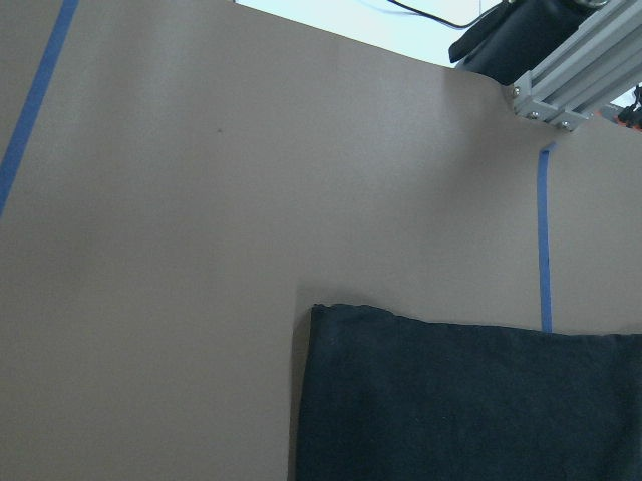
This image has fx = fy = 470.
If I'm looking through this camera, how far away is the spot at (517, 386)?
34.3 centimetres
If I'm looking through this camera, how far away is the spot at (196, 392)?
28.7 centimetres
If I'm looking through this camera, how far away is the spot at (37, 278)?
28.0 centimetres
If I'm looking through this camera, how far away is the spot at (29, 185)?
29.3 centimetres
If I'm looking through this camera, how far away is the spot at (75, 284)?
28.5 centimetres
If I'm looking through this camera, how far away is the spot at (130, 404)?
27.5 centimetres
